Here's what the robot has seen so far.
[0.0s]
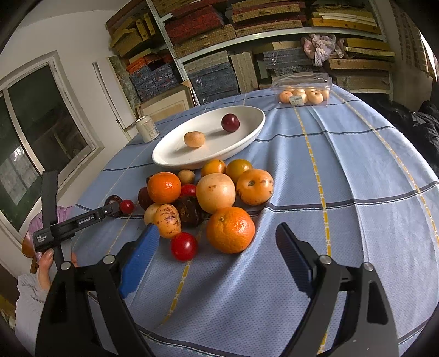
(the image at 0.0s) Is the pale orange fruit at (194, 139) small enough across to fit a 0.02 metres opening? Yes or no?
no
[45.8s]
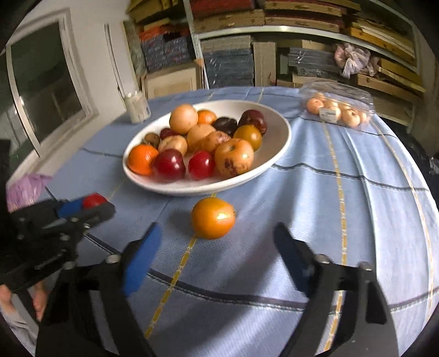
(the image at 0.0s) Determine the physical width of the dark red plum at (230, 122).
It measures about 0.037 metres.
